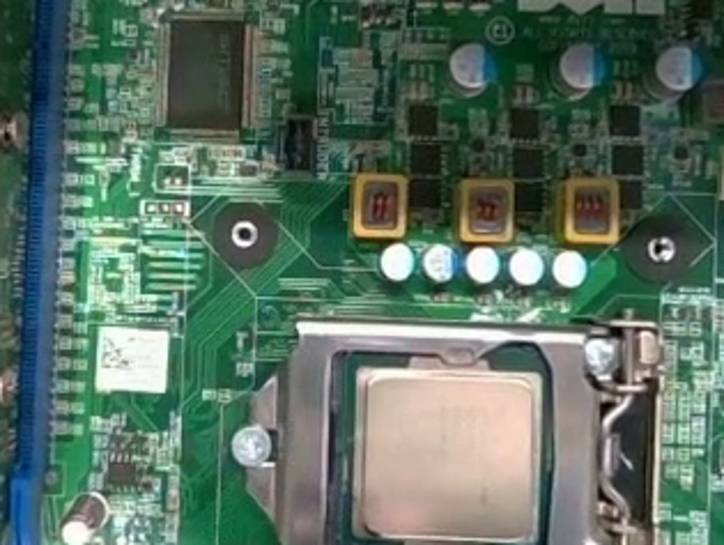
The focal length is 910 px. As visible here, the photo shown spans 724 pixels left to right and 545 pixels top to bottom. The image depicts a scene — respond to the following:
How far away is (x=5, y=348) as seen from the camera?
0.144 m

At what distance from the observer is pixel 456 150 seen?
0.549 ft

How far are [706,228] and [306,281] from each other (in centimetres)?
7.3

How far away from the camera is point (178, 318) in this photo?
0.165 metres

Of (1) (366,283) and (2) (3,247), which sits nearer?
(2) (3,247)

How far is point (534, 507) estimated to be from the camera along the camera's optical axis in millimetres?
164

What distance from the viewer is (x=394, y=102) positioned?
16.7cm

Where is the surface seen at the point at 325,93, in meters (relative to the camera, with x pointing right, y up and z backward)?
(-0.007, 0.033, -0.166)

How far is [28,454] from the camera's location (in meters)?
0.153

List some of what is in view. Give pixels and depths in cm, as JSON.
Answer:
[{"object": "socket", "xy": [456, 463], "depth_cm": 16.3}, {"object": "green motherboard", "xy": [299, 146], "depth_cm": 15.9}]

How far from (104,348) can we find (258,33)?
0.064m

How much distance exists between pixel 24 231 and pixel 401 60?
7.4 cm

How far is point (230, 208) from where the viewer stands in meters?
0.165

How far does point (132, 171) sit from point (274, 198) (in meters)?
0.027

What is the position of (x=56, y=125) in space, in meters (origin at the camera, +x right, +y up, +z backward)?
(-0.055, 0.027, -0.160)

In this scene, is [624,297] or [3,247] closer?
[3,247]

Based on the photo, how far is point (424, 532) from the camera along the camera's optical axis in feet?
0.538
